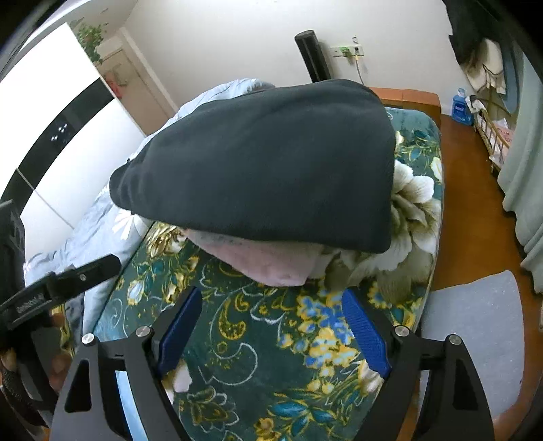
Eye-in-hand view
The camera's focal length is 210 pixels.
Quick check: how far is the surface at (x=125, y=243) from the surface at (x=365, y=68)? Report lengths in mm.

1579

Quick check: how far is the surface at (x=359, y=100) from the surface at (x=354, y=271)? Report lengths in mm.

183

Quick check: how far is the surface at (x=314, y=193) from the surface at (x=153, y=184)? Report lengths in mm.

191

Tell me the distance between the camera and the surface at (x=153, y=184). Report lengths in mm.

219

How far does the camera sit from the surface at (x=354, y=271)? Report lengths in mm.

219

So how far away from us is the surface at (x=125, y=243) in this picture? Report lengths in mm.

459

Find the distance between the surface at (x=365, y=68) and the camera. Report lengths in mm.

939

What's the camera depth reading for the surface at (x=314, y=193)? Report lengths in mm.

140

